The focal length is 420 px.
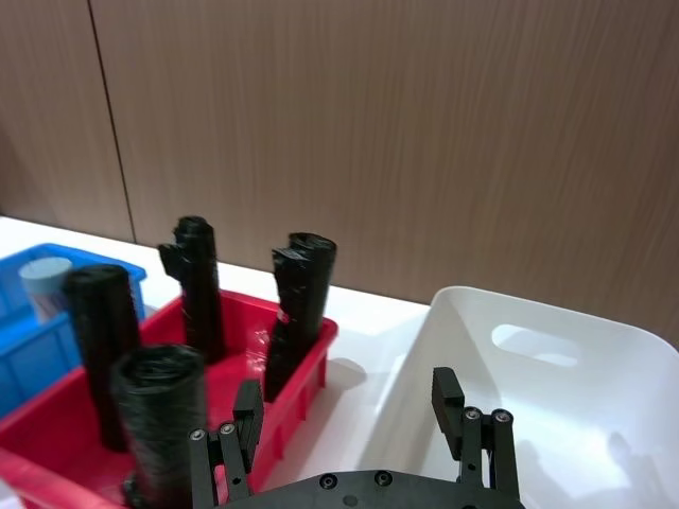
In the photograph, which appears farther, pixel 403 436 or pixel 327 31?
pixel 327 31

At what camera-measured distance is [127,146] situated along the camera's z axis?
0.638 m

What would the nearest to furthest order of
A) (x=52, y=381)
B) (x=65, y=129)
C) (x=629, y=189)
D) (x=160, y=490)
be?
(x=160, y=490) < (x=52, y=381) < (x=629, y=189) < (x=65, y=129)

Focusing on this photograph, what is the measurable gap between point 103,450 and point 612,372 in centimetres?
45.1

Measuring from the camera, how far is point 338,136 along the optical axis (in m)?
0.533

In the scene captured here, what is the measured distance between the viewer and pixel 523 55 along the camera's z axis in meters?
0.436

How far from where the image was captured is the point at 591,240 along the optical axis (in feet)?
1.614

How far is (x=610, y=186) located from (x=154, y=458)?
0.505m

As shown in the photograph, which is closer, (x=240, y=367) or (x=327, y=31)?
(x=240, y=367)

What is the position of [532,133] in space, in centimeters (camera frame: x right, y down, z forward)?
(21.8, -13.7, 46.5)

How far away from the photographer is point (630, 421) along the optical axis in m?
0.363

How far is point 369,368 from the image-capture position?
47.0 centimetres

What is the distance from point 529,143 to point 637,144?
0.105 m

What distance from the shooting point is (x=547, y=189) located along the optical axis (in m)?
0.484

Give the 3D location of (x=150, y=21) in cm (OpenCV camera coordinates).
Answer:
(-24.7, -30.8, 54.5)

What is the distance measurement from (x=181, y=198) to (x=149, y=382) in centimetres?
48.2

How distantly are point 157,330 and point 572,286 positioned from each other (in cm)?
48.8

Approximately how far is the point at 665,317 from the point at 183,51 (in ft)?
2.284

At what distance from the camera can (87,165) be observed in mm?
676

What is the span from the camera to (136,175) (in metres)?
0.656

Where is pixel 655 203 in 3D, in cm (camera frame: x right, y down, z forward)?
(35.0, -5.7, 45.6)

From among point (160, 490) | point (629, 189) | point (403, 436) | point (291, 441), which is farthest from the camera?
point (629, 189)

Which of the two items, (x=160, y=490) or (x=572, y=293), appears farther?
(x=572, y=293)
